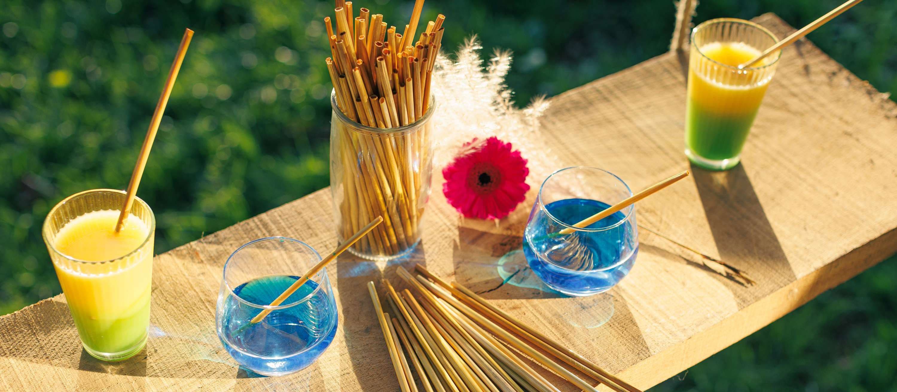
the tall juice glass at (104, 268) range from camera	79.9 cm
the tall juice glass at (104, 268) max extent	11.6 cm
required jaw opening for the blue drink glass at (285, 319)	9.5 cm
